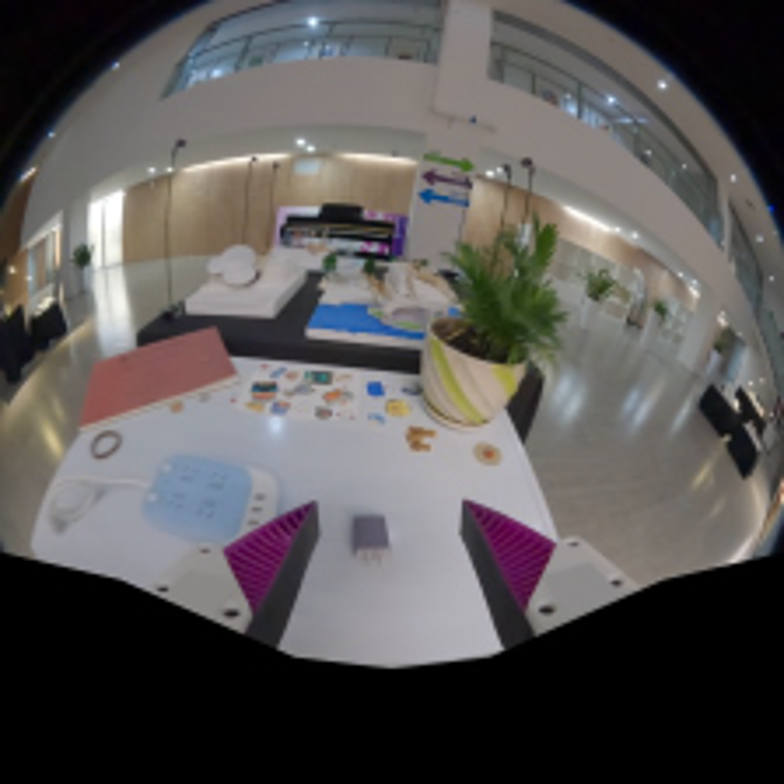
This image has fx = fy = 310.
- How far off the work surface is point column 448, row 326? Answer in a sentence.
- Its height is 13.9 cm.
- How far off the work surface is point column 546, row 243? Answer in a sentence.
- Its height is 33.6 cm.
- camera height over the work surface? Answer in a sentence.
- It's 33.5 cm up.
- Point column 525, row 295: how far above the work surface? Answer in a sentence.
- It's 25.1 cm up.
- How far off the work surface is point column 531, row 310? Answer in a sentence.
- It's 23.3 cm up.
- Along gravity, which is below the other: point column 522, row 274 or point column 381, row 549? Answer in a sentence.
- It's point column 381, row 549.
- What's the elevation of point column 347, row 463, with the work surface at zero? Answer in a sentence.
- Its height is 0.0 cm.
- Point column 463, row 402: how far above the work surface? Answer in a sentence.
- It's 7.0 cm up.
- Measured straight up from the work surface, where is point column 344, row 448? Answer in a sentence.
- It's 0.0 cm up.
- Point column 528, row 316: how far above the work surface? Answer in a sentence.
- Its height is 22.3 cm.
